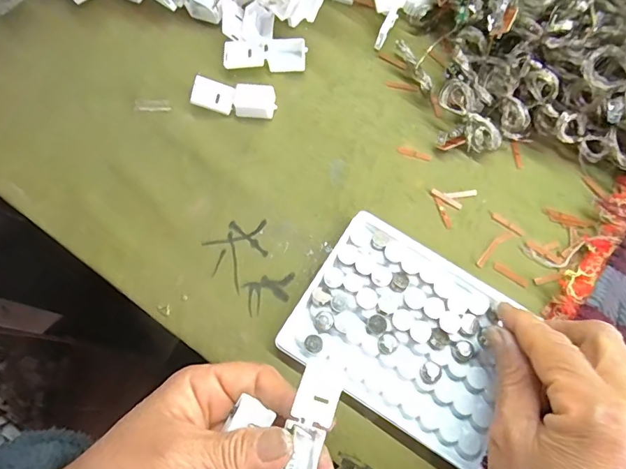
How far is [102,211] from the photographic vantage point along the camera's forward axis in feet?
0.95

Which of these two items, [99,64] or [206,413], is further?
[99,64]

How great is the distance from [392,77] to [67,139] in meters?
0.22

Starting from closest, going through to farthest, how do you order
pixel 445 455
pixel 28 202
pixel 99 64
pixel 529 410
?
pixel 529 410
pixel 445 455
pixel 28 202
pixel 99 64

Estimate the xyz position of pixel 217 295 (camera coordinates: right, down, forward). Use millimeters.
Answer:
(-57, 37, 275)

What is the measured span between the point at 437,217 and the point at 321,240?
7.5 cm

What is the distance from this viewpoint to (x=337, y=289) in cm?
26.5

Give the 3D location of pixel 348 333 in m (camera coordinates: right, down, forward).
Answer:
(0.020, 0.056, 0.261)

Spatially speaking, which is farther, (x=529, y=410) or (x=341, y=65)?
(x=341, y=65)

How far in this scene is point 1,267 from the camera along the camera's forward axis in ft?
3.06

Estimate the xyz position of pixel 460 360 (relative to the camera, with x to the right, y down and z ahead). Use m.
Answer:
(0.082, 0.070, 0.258)

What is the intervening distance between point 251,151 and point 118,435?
0.595 ft

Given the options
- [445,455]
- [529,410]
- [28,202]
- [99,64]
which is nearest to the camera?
[529,410]

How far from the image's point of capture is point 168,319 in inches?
10.66

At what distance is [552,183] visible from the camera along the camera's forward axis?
304 mm

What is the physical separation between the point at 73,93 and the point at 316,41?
173 millimetres

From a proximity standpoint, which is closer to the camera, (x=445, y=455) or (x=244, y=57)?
(x=445, y=455)

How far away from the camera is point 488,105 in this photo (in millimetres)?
301

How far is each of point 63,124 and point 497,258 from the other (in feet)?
0.96

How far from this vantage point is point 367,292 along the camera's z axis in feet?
0.87

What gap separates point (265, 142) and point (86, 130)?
120mm

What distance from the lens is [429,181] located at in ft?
0.99

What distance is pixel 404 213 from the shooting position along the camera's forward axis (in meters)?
0.29
